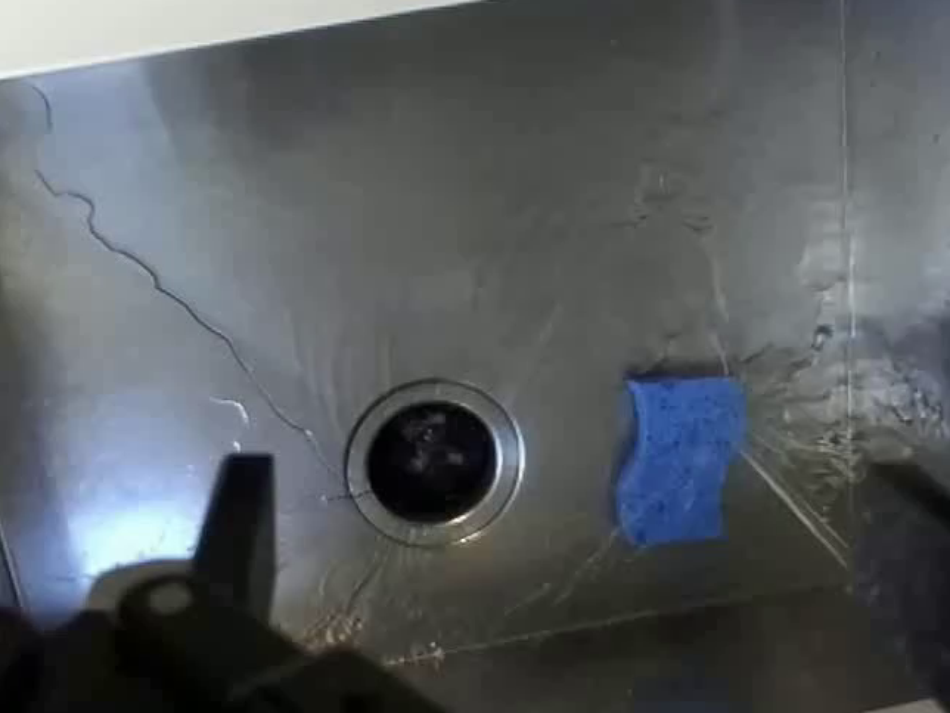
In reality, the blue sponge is 6.5 centimetres wide.
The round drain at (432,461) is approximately 11.5 centimetres in width.
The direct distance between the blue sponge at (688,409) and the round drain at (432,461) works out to 16.7 centimetres.
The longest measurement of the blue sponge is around 11.2 centimetres.
